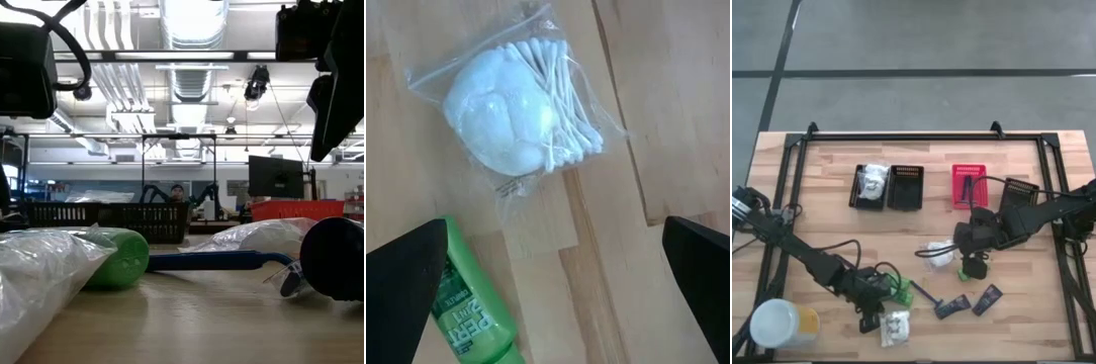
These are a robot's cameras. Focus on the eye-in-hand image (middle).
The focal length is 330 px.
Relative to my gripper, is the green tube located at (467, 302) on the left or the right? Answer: The green tube located at (467, 302)? left.
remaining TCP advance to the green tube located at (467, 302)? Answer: 0.044 meters forward.
